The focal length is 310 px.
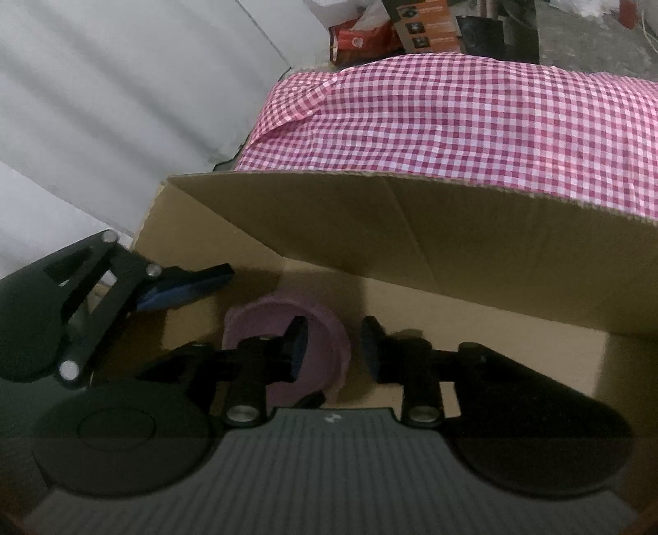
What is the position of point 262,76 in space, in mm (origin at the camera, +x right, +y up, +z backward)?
(-297, 746, -1107)

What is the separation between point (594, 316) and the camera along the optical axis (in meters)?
0.10

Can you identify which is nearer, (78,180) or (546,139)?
(546,139)

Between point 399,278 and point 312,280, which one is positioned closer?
point 399,278

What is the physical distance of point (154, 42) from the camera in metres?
0.72

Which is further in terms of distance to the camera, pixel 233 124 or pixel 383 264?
pixel 233 124

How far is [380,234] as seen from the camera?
124 millimetres

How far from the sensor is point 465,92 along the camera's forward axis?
193 mm

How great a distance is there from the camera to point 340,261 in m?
0.18

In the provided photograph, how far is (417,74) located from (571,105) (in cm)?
12.8

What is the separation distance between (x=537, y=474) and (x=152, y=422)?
72 mm

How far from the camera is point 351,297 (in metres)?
0.20

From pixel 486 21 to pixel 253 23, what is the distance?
36.34 inches

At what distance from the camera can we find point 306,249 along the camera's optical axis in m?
0.18

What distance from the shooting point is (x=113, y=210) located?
834mm

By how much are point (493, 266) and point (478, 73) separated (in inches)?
7.05

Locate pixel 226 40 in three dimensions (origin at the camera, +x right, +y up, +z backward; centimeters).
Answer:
(-41.4, 82.9, -92.1)

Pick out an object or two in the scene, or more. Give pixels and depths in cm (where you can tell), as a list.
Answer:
- white curtain (103, 82): 64.6 cm
- purple plastic lid (279, 324)
- pink checked cloth (452, 103): 19.8 cm
- open cardboard box (411, 246): 12.3 cm
